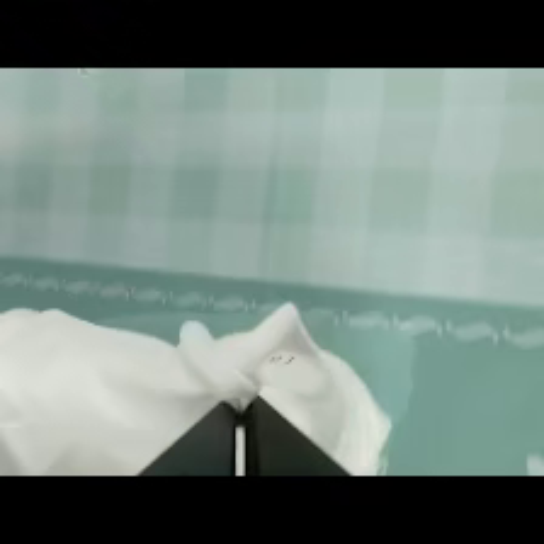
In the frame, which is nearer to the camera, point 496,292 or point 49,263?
point 496,292

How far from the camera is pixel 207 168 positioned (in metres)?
0.439

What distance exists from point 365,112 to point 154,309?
0.725 feet

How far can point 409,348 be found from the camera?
387 mm

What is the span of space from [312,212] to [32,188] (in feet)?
0.833

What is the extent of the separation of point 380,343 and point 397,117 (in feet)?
0.521

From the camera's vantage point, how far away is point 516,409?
14.27 inches

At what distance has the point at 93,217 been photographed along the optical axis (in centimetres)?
47.5

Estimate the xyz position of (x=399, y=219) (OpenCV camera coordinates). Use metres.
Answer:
(0.115, -0.058, 0.390)

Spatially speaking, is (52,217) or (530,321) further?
(52,217)

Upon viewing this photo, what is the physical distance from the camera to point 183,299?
0.448 m

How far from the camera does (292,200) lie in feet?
1.367

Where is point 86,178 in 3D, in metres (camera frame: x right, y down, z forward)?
(-0.128, -0.106, 0.477)

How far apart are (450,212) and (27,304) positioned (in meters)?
0.359

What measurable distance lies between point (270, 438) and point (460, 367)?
262 mm

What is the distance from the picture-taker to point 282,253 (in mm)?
419

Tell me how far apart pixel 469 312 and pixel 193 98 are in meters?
0.264

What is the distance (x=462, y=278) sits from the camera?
376mm

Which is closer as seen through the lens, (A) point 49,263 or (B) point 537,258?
(B) point 537,258

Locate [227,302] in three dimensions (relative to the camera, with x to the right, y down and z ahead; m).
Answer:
(-0.007, 0.000, 0.435)

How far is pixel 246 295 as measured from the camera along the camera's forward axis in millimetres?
429
